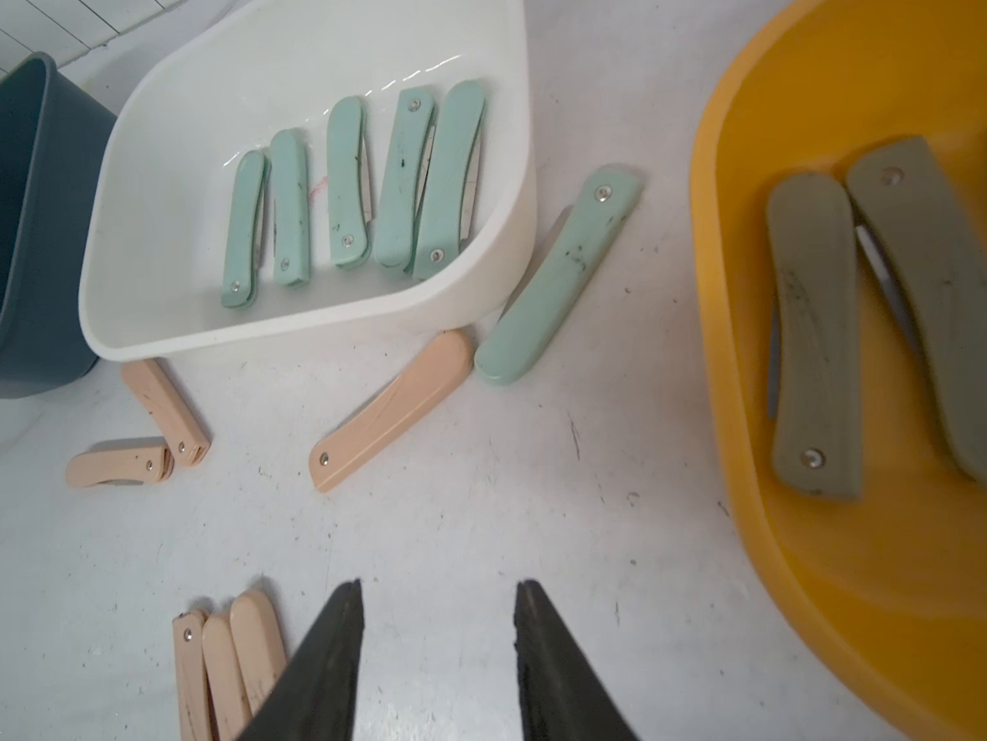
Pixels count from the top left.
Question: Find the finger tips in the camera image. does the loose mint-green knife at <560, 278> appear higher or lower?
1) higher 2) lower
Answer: 1

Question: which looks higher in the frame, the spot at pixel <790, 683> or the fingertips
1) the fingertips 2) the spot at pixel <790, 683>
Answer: 1

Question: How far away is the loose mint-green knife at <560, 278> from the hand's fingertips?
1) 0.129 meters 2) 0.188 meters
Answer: 1

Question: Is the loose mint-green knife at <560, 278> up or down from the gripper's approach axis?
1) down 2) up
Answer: 2

